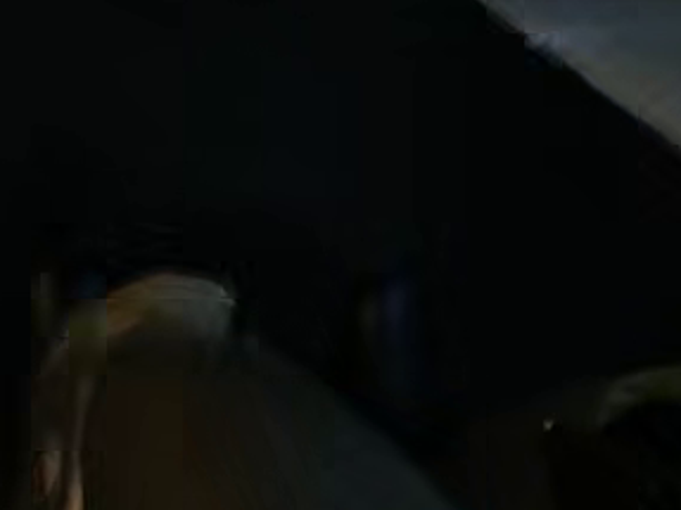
Operator: I need to know: is point (665, 136) nearer the camera than point (409, 349) is? True or false?
Robot: False
Operator: In this picture, how far from the camera is point (551, 43), in centimetres? No need to be exact.
Robot: 74 cm
Operator: What's the camera depth reading for point (551, 27), in centimetres? No need to be exact.
Robot: 74 cm
Operator: If you stretched a string from point (665, 136) straight to point (409, 349), how long would it be, in centimetres? No need to be exact.
Robot: 28 cm
